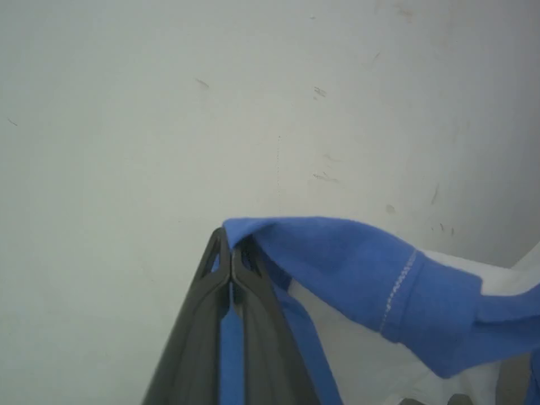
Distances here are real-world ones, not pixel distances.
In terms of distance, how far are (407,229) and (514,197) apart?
5.88 inches

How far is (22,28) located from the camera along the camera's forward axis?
0.23m

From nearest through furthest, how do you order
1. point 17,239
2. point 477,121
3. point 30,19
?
point 30,19, point 17,239, point 477,121

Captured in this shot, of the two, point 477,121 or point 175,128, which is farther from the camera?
point 477,121

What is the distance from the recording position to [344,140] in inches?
13.32

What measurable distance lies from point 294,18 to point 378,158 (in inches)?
7.38

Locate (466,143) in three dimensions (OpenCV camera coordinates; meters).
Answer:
(0.243, -0.073, 0.364)

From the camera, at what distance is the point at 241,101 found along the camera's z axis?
0.29 metres

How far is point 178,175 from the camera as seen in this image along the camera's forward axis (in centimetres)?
29.4

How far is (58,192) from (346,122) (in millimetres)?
335

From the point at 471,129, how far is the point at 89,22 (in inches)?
17.65

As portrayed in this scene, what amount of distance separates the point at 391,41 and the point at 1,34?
15.78 inches

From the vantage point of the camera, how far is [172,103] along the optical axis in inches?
10.59

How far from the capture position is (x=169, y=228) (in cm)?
31.5

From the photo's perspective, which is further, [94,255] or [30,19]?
[94,255]

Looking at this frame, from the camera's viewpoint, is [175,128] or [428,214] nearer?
[175,128]

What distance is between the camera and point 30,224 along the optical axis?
281 millimetres

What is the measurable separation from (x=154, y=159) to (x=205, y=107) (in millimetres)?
76

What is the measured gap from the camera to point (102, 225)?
0.984 ft

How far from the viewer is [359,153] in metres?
0.35

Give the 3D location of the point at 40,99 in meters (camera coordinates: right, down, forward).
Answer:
(-0.226, -0.102, 0.244)

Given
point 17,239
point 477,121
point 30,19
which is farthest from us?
point 477,121

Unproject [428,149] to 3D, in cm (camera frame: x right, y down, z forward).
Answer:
(19.3, -6.5, 35.9)
